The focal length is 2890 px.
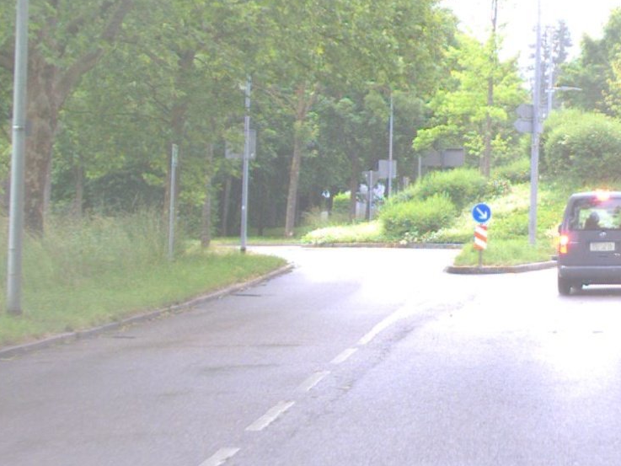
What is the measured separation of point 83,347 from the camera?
30.6m

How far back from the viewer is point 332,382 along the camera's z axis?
24.7 m

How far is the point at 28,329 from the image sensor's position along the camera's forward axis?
100 ft

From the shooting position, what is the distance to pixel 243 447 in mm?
18062

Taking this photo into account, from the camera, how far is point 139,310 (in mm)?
37903

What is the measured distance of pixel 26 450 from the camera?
59.0ft

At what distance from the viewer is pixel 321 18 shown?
5430cm

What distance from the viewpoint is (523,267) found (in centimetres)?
6103
